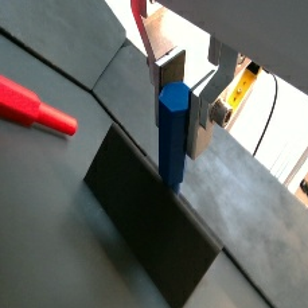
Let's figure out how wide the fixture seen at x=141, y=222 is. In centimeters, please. 5.1 centimeters
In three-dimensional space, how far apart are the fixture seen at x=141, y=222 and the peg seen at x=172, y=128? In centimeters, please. 6.8 centimeters
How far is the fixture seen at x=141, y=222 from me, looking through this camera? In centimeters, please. 16.6 centimeters
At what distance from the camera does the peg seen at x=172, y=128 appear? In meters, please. 0.126 meters
